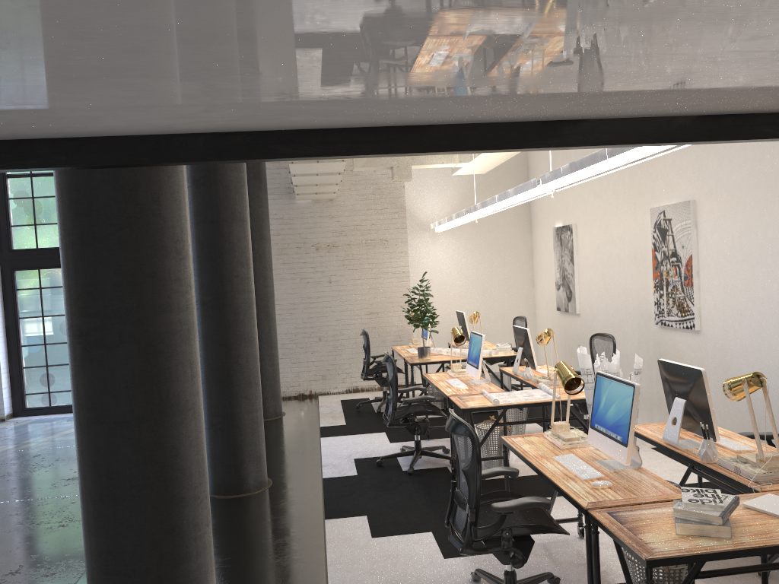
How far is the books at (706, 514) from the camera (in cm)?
279.6
